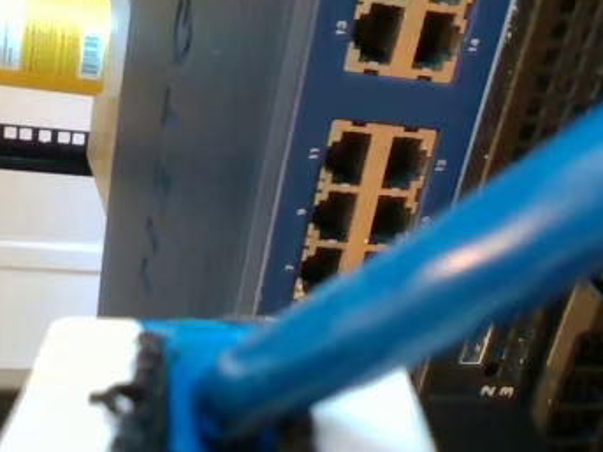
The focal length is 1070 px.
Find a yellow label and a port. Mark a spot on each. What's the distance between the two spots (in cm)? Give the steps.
Yellow label: pixel (23, 32), depth ≈ 69.0 cm
Port: pixel (375, 27), depth ≈ 23.3 cm
Gap in the image plane ≈ 21.9 cm
Depth gap = 69.0 - 23.3 = 45.7 cm
Total distance = sqrt(gap in the image plane^2 + depth gap^2) = sqrt(21.9^2 + 45.7^2) = 50.7 cm
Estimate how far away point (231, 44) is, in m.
0.289
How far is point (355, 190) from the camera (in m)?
0.254
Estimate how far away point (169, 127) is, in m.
0.362
